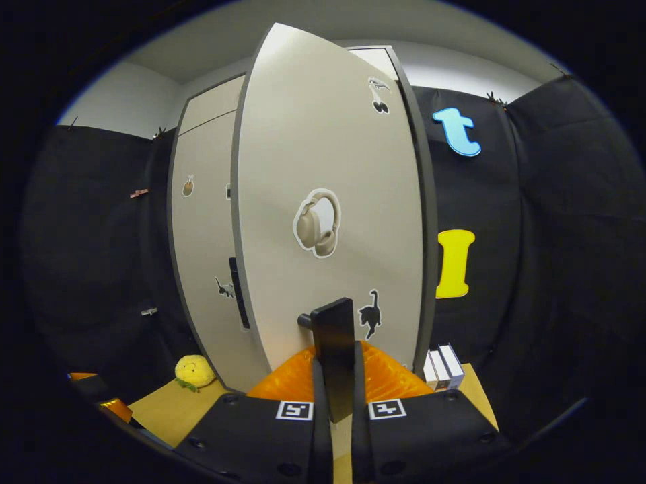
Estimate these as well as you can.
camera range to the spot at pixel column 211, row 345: 16.9 inches.
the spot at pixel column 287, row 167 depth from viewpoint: 5.8 inches.
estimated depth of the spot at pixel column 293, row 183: 6.0 inches.
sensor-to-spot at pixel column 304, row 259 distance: 6.3 inches.
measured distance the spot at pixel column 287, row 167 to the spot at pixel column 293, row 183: 0.5 inches.
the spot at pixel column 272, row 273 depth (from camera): 5.6 inches.
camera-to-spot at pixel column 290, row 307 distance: 5.9 inches.
